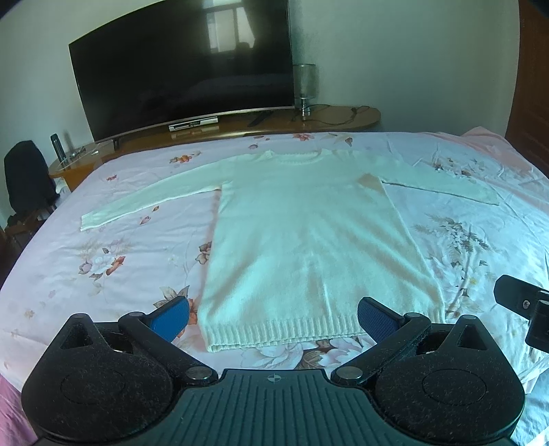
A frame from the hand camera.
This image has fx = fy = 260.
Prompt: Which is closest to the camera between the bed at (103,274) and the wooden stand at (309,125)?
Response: The bed.

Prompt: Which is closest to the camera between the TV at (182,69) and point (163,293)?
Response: Point (163,293).

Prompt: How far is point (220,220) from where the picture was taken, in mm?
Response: Approx. 483 millimeters.

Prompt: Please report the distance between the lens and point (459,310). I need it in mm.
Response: Approx. 298 millimeters.

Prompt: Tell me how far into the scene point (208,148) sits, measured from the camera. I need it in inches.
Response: Approx. 30.5 inches.

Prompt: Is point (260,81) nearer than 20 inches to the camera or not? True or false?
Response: False.

